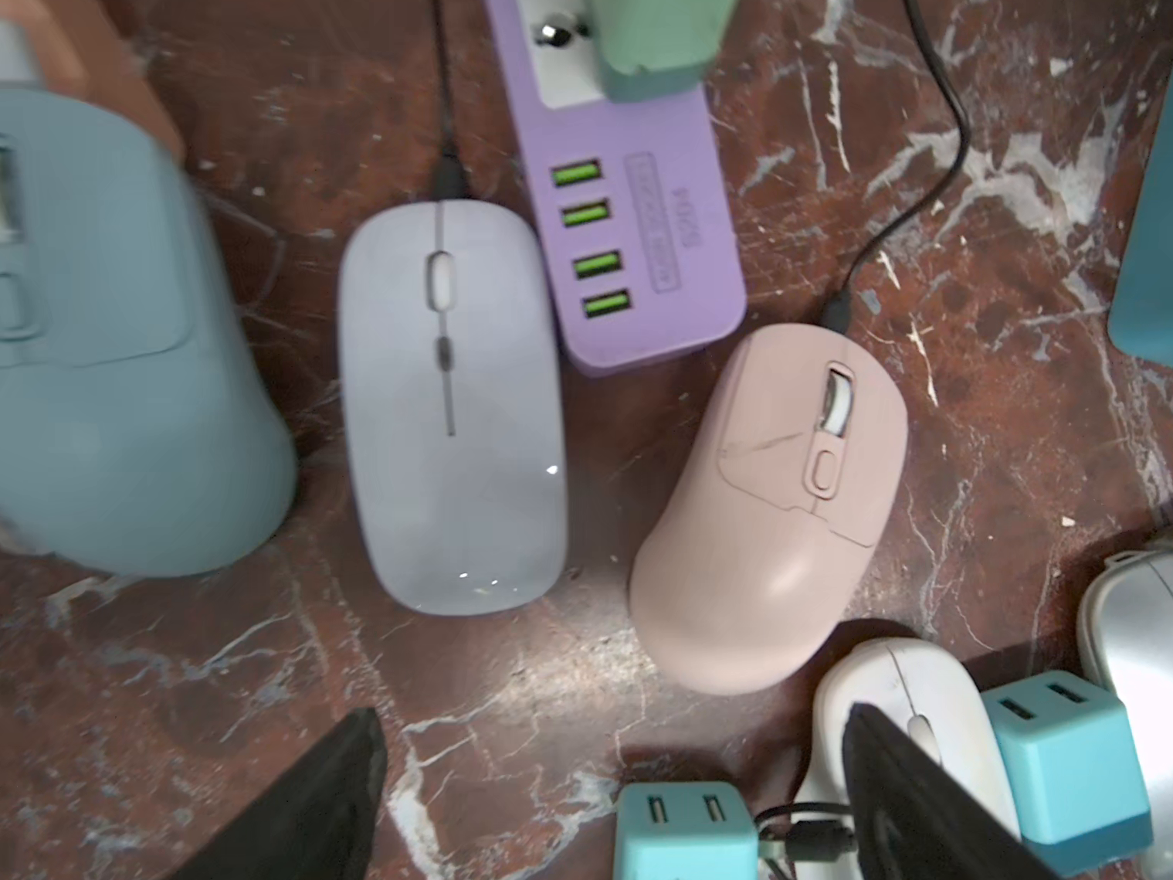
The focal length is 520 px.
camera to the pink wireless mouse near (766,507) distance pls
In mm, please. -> The camera is 138 mm from the pink wireless mouse near (766,507).
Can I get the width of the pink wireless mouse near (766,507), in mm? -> roughly 57 mm
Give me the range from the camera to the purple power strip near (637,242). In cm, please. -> Maybe 13.4 cm.
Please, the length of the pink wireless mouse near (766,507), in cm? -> About 10.8 cm, I think.
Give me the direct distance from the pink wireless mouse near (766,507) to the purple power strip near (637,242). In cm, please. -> Estimated: 7.3 cm.
